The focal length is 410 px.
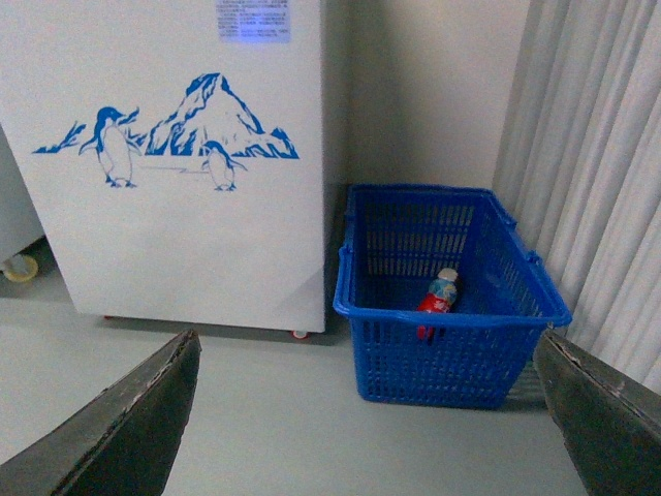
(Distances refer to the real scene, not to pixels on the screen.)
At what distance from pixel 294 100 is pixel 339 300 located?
0.306 metres

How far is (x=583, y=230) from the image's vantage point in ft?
2.108

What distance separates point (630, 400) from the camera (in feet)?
0.247

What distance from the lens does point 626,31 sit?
1.781 ft

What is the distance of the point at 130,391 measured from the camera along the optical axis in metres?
0.077

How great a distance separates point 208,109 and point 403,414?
60.5 cm

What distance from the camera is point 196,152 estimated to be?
654 mm

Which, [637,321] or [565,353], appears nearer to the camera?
[565,353]

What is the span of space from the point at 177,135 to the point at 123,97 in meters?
0.093

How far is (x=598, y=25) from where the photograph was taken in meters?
0.618

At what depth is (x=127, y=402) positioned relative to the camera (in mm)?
74

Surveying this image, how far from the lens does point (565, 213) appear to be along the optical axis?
70.5 cm

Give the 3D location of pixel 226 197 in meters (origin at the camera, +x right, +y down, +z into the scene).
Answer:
(-0.176, -0.093, 0.695)

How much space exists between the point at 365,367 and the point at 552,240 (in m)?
0.430

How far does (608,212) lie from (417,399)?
1.412ft

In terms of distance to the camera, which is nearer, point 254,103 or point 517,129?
point 254,103

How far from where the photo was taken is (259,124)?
2.043ft

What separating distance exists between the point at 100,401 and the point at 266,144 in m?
0.599

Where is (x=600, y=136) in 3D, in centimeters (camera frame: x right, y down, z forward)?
(39.3, -16.9, 59.4)

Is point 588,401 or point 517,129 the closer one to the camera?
point 588,401

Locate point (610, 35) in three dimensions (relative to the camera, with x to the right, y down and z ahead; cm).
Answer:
(40.2, -31.2, 58.5)

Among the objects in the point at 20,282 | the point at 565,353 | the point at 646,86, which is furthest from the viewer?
the point at 20,282

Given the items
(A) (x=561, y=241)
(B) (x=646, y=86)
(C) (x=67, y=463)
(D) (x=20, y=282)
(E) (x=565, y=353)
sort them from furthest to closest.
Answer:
(D) (x=20, y=282) → (A) (x=561, y=241) → (B) (x=646, y=86) → (E) (x=565, y=353) → (C) (x=67, y=463)
